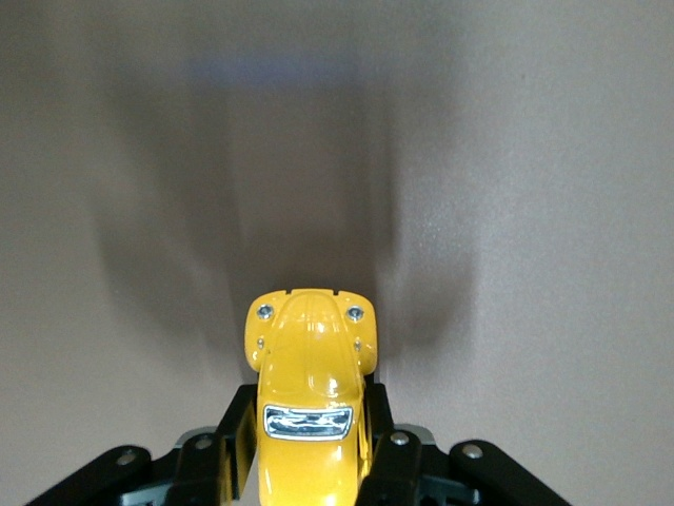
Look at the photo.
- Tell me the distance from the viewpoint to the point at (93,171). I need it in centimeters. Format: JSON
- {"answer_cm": 14.7}
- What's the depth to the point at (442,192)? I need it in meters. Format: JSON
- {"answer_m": 0.140}
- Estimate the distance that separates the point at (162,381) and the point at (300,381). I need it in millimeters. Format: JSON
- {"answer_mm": 75}
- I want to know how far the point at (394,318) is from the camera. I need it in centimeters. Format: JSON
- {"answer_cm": 15.4}
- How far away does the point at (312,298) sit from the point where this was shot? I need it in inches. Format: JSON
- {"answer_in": 5.4}
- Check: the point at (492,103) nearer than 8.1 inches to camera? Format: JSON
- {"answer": true}
